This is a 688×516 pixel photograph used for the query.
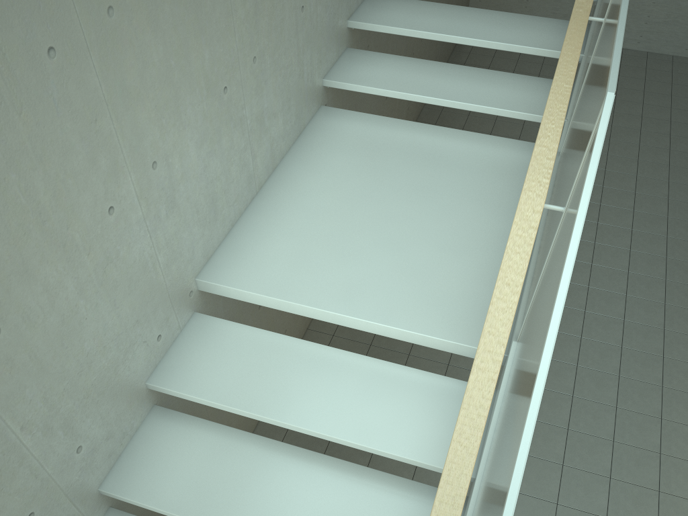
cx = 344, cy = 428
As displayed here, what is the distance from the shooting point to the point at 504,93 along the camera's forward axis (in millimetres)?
3512

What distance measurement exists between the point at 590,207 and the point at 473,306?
12.9 ft

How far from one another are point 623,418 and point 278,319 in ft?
8.66

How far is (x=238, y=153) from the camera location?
2.83m

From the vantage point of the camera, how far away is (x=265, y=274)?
2.77 m

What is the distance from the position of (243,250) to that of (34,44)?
4.46ft

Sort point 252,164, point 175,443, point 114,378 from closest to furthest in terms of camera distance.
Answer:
point 114,378 → point 175,443 → point 252,164

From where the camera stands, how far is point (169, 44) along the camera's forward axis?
83.1 inches

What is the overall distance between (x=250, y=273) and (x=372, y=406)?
0.92m

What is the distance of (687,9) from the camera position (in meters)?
7.22

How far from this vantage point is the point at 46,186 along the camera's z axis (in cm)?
174

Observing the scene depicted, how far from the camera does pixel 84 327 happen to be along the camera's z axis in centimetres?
208

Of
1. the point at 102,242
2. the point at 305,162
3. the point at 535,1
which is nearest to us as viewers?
the point at 102,242

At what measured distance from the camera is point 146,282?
93.6 inches

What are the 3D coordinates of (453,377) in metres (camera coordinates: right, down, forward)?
(0.85, -0.40, 4.46)

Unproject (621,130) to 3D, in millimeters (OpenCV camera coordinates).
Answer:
(3178, -3419, 6545)

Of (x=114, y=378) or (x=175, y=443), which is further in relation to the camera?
(x=175, y=443)

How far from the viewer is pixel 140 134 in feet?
6.86

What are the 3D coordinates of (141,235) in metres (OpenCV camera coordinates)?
(-0.80, -0.77, 2.26)

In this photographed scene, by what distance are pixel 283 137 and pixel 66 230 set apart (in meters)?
1.83

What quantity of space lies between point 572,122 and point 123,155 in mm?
2319

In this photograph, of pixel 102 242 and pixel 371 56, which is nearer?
pixel 102 242
